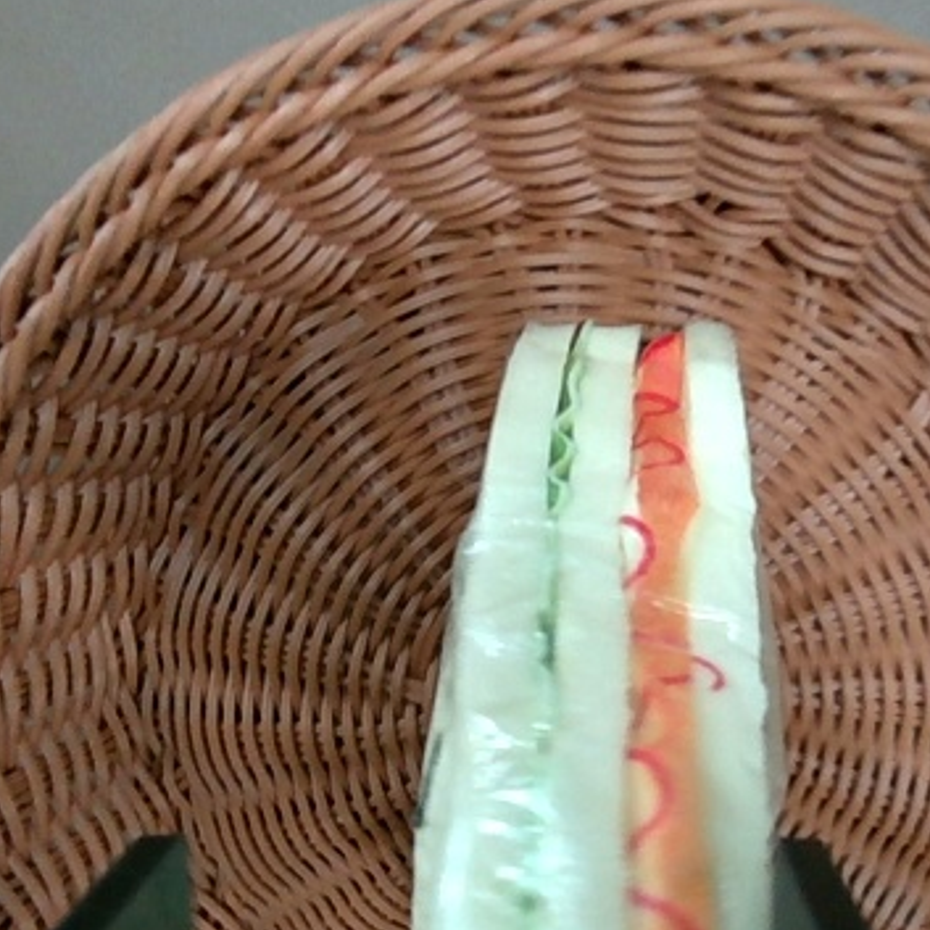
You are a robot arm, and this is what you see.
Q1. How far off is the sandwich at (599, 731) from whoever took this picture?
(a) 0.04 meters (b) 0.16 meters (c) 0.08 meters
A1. (b) 0.16 meters

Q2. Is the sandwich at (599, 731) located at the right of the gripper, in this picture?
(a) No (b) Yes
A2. (b) Yes

